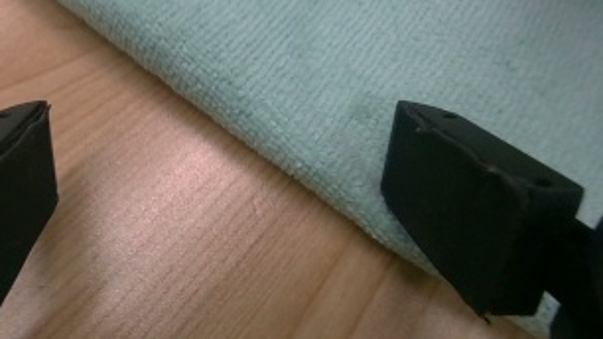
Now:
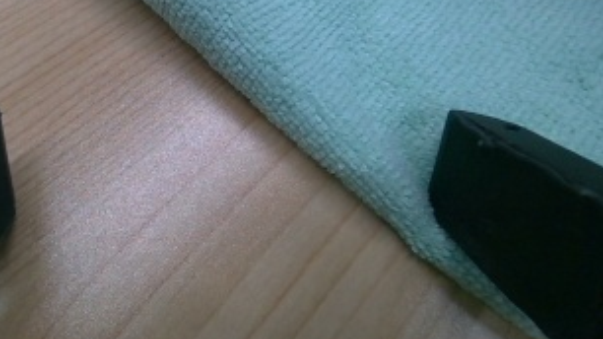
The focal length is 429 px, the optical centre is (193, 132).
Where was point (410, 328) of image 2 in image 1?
out of view
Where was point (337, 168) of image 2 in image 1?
moved
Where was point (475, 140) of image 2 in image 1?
on the gripper
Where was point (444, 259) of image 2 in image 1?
moved
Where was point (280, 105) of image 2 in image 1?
moved
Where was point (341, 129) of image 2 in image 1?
moved
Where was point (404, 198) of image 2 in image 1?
moved
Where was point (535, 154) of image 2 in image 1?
on the gripper
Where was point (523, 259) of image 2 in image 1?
on the gripper
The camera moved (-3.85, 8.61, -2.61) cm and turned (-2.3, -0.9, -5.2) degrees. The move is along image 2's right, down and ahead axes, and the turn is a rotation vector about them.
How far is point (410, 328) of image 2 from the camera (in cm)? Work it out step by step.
Match in image 1: out of view, so can't triangulate
Estimated depth ≈ 8.8 cm
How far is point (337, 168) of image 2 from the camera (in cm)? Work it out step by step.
Match in image 1: it moved, so can't triangulate
Estimated depth ≈ 8.9 cm
